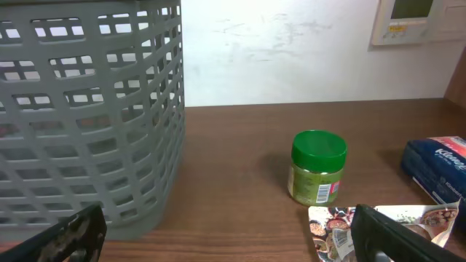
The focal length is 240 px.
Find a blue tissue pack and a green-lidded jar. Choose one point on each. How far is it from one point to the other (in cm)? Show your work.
Blue tissue pack: pixel (434, 155), depth ≈ 31.2 cm
Green-lidded jar: pixel (319, 146), depth ≈ 28.6 cm
Difference across the image ≈ 16.5 cm
Depth difference = 31.2 - 28.6 = 2.6 cm
Total distance = √(difference across the image² + depth difference²) = √(16.5² + 2.6²) = 16.7 cm
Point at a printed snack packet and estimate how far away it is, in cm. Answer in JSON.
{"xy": [429, 219], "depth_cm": 22.5}
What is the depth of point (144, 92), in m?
0.205
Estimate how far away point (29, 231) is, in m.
0.261
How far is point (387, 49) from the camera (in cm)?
55.1
